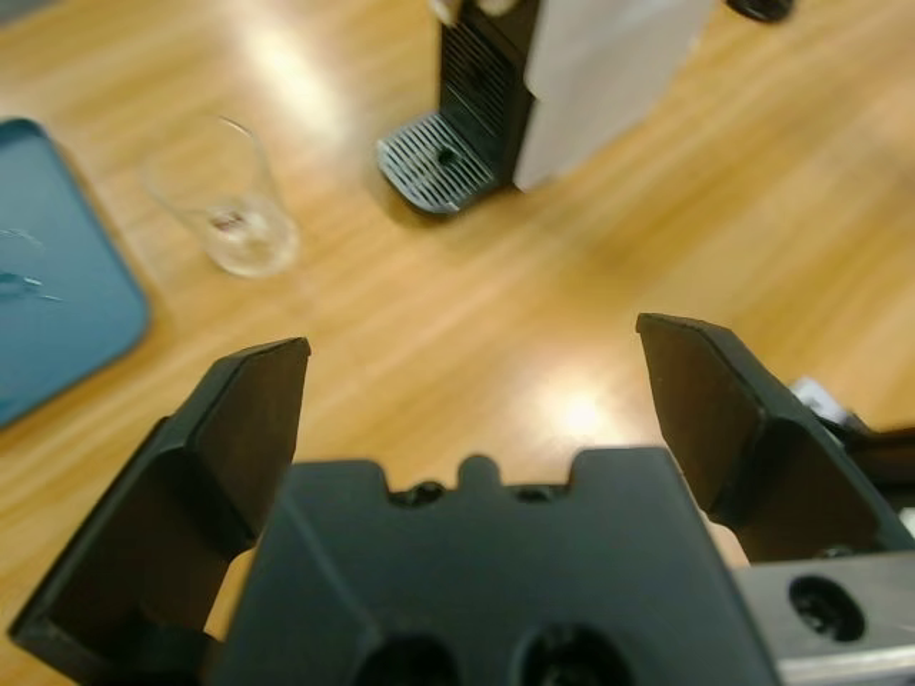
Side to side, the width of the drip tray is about 86 mm.
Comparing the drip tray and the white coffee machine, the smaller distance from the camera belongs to the white coffee machine.
